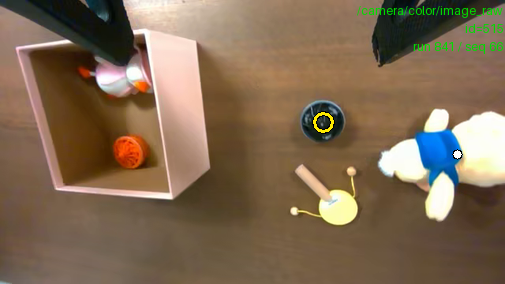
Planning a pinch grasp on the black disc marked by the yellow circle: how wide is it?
5.1 cm
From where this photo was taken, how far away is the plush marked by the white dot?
25.0 cm
